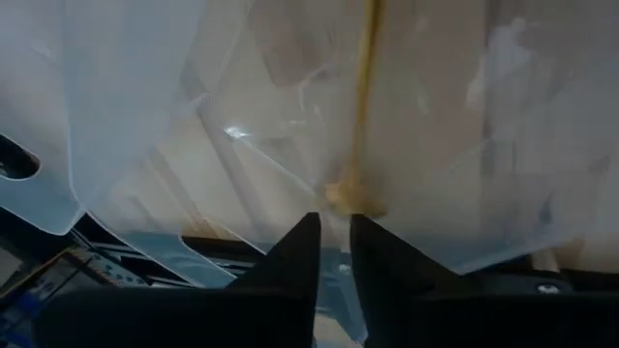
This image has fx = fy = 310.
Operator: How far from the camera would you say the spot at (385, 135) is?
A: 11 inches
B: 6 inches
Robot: B
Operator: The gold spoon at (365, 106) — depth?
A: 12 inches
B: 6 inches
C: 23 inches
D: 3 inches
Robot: B
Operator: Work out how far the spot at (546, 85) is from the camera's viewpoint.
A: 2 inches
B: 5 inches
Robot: B
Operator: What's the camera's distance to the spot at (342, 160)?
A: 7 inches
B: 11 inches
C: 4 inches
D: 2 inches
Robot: A
